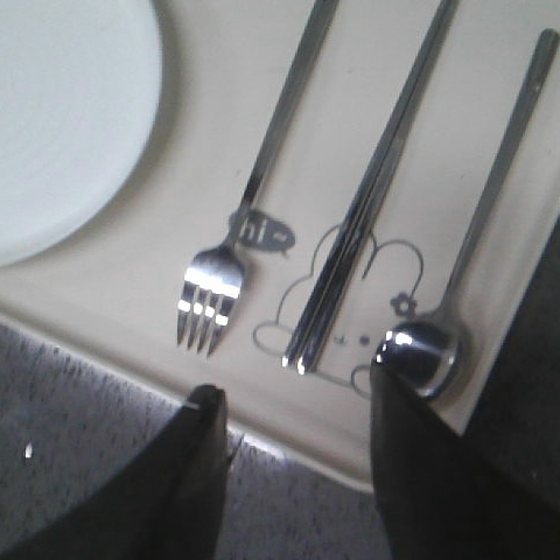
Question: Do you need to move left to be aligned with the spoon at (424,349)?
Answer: No

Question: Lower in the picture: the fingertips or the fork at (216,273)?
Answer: The fingertips are lower in the picture.

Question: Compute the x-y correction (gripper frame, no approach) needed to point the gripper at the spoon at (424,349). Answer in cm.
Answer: The alignment correction needed for the spoon at (424,349) in the tool frame is 5.1 centimetres right and 4.5 centimetres down.

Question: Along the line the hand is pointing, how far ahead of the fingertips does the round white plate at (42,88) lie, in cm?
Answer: About 18.2 centimetres along the axis.

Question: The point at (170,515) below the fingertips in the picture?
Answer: Yes.

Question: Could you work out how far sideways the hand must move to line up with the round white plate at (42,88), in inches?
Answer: For the round white plate at (42,88): 4.7 inches left.

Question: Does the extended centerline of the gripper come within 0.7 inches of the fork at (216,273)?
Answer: No

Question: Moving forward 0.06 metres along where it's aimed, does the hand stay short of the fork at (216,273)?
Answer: Yes

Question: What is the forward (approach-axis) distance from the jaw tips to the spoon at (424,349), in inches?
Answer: Estimated 4.5 inches.

